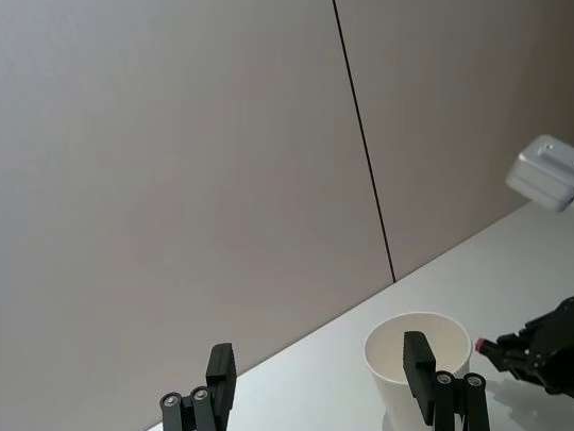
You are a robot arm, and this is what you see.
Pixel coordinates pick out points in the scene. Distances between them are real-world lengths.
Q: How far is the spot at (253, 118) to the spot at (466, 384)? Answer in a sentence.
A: The 3D distance between the spot at (253, 118) and the spot at (466, 384) comes to 38.4 cm.
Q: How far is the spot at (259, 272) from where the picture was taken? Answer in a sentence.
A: Relative to the camera, the spot at (259, 272) sits at a depth of 52.2 cm.
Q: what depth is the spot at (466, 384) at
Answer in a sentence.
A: The spot at (466, 384) appears at a camera distance of 15.5 cm.
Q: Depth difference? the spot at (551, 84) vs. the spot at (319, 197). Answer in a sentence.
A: The range offset of the spot at (551, 84) beyond the spot at (319, 197) is 16.7 cm.
